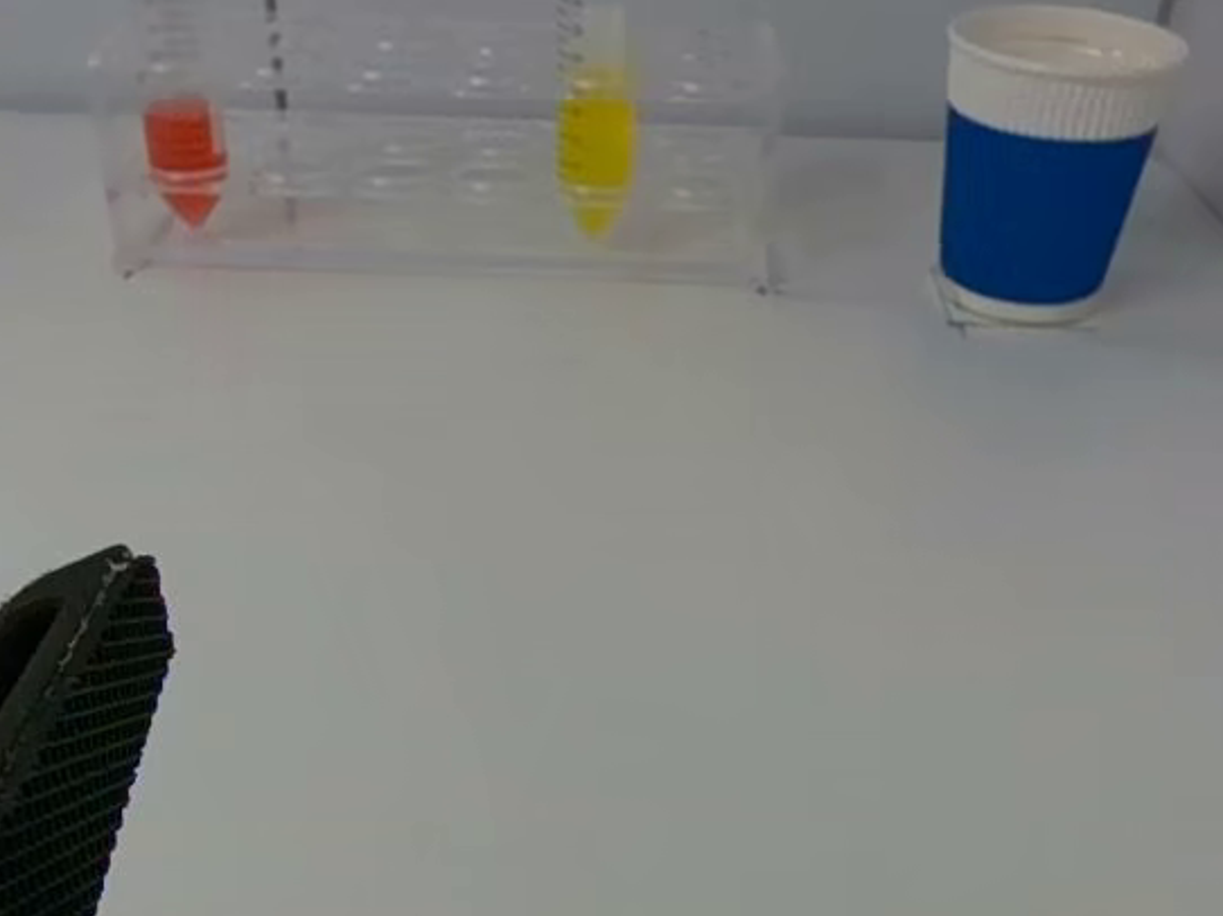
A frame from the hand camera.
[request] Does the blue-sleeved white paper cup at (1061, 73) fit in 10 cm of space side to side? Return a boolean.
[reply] true
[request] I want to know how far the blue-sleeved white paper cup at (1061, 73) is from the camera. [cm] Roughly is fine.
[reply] around 45 cm
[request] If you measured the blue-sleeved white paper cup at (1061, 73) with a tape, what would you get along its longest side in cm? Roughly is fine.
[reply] around 11 cm
